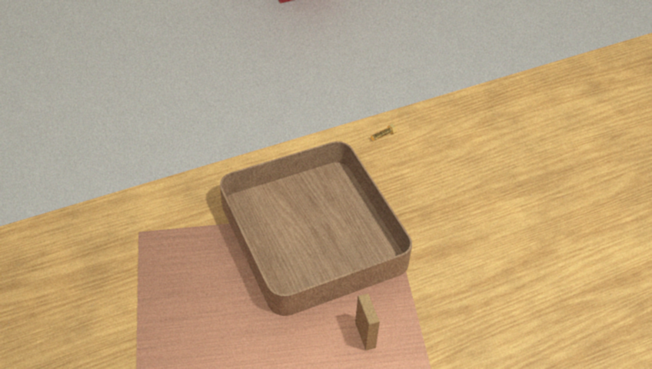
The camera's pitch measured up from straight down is 42 deg.
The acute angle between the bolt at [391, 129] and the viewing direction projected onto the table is 55 deg.
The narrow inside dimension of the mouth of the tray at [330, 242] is 16.7 centimeters.
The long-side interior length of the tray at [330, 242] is 18.5 centimeters.
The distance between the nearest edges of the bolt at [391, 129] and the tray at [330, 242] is 5.5 centimeters.
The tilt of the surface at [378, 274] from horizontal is 90 deg.
